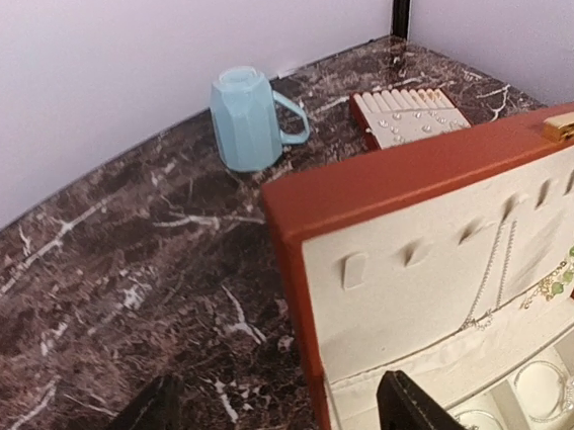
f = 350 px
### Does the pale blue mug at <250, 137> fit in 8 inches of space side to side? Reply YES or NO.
YES

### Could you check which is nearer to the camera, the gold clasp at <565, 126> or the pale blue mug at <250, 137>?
The gold clasp, by the look of it.

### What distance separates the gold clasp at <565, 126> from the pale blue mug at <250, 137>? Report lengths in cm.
Roughly 33.2 centimetres in a straight line.

